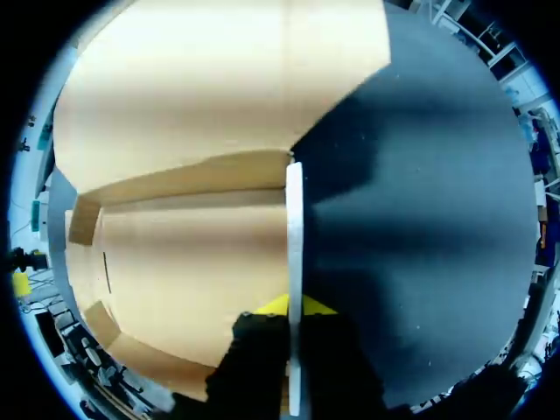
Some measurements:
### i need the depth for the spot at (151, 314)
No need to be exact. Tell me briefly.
0.11 m, roughly.

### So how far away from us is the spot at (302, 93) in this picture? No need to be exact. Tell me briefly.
Close to 0.11 m.

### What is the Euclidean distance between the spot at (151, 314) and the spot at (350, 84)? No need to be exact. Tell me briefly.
Around 0.25 m.

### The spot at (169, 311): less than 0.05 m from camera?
no

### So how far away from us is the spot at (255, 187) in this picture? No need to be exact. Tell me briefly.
0.11 m.

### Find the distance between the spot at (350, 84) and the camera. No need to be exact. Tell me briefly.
The spot at (350, 84) sits about 0.11 m away.

